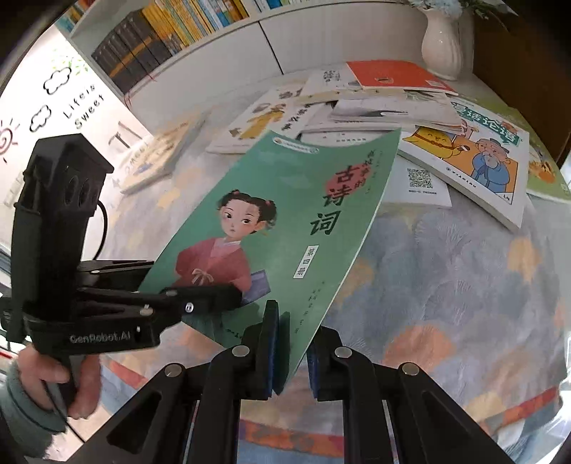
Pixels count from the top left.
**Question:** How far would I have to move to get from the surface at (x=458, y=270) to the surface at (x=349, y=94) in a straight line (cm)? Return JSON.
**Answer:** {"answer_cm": 29.5}

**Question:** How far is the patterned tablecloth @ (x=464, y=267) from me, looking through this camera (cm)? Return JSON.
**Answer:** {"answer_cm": 14.0}

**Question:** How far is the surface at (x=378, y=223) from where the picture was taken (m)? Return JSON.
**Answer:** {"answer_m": 0.183}

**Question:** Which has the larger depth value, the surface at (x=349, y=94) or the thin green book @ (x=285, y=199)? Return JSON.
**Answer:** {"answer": "surface at (x=349, y=94)"}

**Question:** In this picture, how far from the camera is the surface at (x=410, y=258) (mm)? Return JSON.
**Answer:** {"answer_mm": 161}

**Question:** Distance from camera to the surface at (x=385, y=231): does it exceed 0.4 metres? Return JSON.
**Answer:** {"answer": false}

